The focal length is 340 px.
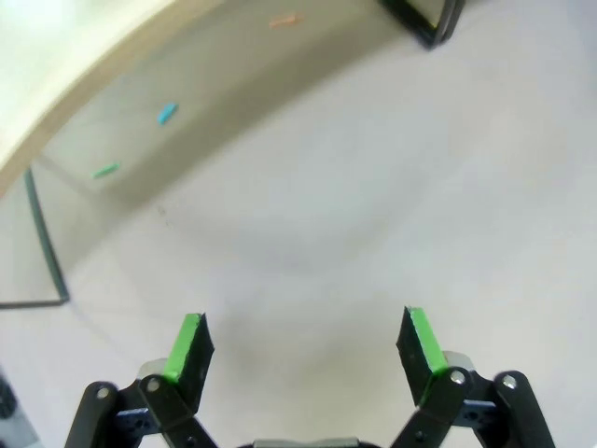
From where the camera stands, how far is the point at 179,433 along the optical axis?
7.3 centimetres

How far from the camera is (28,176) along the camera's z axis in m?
0.29

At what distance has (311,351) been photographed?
0.24m

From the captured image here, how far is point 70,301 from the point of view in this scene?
0.27 m

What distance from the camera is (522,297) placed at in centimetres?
22.1

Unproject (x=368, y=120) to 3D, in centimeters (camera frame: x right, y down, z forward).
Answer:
(5.3, -8.3, 24.7)

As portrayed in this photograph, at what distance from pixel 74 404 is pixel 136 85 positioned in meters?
0.33

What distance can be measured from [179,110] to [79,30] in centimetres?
16.7

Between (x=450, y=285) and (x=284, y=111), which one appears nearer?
(x=450, y=285)

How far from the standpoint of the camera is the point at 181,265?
0.26 m

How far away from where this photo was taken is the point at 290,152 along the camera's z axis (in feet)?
0.83

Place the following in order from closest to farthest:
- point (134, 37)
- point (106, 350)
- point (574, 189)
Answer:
1. point (134, 37)
2. point (574, 189)
3. point (106, 350)

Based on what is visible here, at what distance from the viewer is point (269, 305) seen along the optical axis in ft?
0.80

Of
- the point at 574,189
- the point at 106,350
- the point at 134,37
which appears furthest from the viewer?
the point at 106,350

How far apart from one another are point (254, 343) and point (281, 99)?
0.19 meters

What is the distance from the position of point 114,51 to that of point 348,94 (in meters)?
0.19

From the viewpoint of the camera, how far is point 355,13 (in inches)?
10.10

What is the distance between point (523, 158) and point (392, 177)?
4.58 inches

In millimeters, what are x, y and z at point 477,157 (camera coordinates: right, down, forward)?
(138, -56, 234)

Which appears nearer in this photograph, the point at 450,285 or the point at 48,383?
the point at 450,285

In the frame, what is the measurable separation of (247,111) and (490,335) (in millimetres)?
260

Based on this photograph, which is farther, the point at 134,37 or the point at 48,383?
the point at 48,383

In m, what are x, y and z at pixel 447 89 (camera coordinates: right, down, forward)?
(0.120, -0.114, 0.241)
